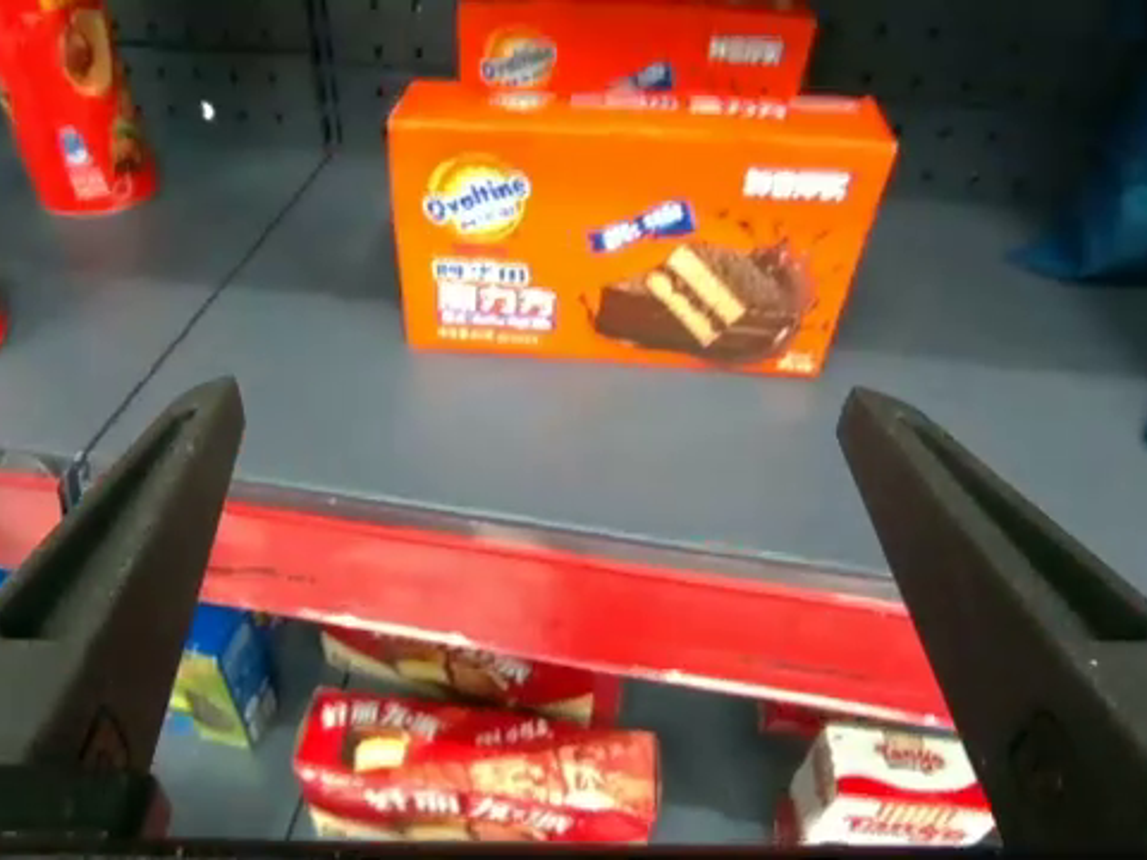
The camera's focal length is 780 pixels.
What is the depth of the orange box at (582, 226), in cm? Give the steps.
Actual size ≈ 18.5 cm
Opposite edges: (396, 219), (864, 238)
Size in the image = √((864 − 396)² + (238 − 219)²) = 468 px
Distance from the camera = focal length × actual size ÷ size in the image = 780 × 18.5 ÷ 468 = 30.8 cm
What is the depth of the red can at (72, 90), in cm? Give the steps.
Actual size ≈ 6.3 cm
Opposite edges: (8, 118), (120, 71)
Size in the image = √((120 − 8)² + (118 − 71)²) = 121 px
Distance from the camera = focal length × actual size ÷ size in the image = 780 × 6.3 ÷ 121 = 40.6 cm
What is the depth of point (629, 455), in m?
0.304
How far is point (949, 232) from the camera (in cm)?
43.8
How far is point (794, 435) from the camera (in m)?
0.312
